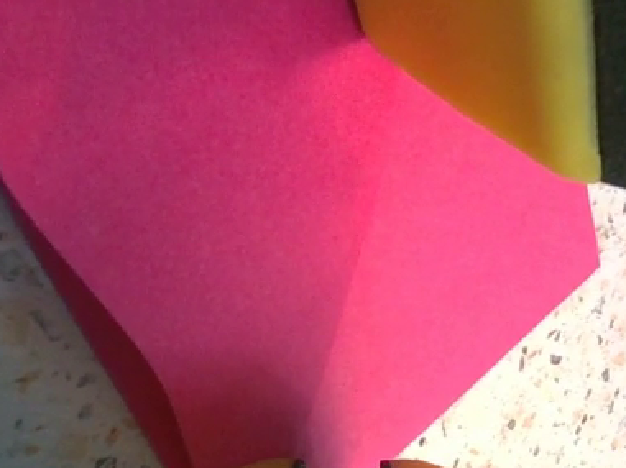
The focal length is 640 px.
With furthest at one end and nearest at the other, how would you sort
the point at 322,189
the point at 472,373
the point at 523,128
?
the point at 472,373 > the point at 322,189 > the point at 523,128

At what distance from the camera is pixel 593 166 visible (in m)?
0.063

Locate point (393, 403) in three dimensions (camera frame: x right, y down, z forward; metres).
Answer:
(0.013, 0.028, 0.105)

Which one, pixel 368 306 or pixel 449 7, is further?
pixel 368 306

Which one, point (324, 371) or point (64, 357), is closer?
point (64, 357)

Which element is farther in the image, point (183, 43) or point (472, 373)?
point (472, 373)

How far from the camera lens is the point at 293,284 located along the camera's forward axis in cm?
8.9

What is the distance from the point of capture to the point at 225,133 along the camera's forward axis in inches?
3.11

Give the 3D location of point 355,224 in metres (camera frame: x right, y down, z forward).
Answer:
(0.006, -0.001, 0.093)

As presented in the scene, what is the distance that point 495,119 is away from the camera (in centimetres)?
6.9

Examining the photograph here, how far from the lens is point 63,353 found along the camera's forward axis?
0.072 meters

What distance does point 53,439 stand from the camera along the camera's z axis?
73 mm

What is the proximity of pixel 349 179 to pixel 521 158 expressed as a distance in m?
0.039

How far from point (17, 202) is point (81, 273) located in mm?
10

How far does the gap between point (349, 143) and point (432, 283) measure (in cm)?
3.0

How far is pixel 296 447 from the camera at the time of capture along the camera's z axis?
0.309 ft

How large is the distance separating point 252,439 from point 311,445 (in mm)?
11

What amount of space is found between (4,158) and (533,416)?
0.111 meters

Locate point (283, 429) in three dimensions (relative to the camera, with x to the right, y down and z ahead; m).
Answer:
(-0.004, 0.028, 0.092)

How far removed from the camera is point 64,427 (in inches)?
2.91

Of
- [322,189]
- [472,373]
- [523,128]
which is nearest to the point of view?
[523,128]

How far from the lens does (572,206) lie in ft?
0.410

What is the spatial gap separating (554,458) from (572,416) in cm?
1.0
